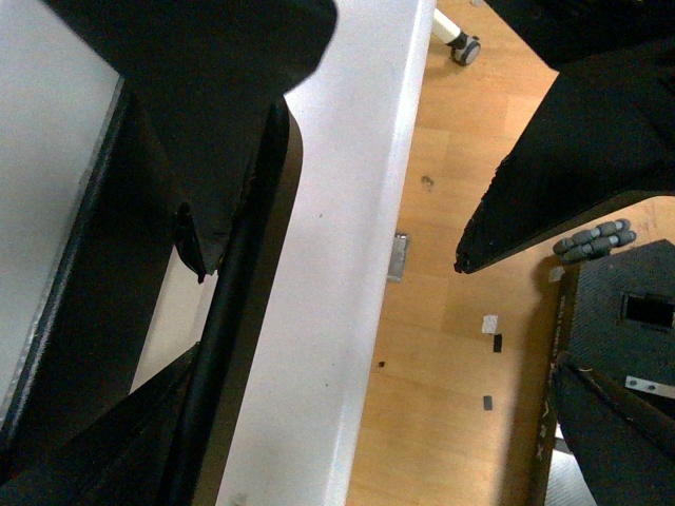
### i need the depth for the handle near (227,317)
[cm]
~8.8 centimetres

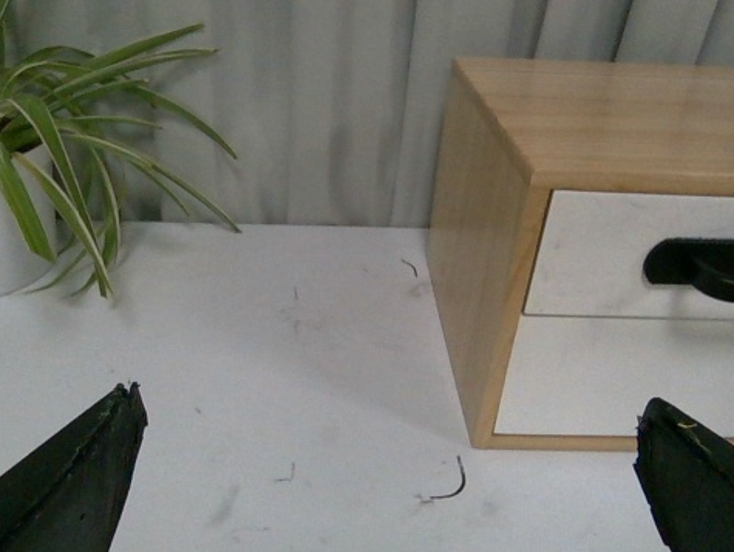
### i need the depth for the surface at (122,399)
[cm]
~9.1 centimetres

